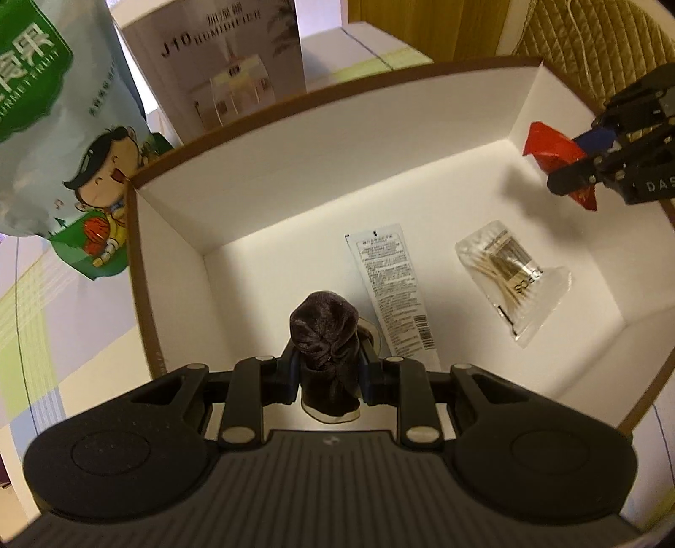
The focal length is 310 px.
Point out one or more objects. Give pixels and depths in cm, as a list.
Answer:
- dark velvety scrunchie (324, 327): 13.3 cm
- white box (295, 177): 21.7 cm

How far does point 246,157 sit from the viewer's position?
0.589ft

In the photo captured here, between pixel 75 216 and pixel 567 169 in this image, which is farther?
pixel 75 216

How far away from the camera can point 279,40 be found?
0.207 meters

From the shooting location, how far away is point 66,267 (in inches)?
10.29

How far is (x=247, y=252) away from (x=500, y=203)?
0.230 metres

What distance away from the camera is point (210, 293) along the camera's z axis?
0.233 m

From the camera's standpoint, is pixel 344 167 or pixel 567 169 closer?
pixel 567 169

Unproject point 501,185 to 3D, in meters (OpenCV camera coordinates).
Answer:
(0.163, -0.080, 0.261)

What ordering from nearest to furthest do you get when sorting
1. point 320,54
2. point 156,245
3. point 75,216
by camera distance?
point 156,245, point 75,216, point 320,54

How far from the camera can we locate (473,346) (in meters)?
0.213

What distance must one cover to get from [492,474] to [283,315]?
0.656ft

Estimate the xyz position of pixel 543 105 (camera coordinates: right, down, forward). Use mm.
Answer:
(196, -151, 211)

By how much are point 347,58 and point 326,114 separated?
0.253m

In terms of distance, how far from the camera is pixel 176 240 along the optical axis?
7.95 inches

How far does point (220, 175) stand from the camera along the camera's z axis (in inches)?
7.20

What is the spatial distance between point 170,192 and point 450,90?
20.6cm

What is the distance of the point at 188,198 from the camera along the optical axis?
0.615ft
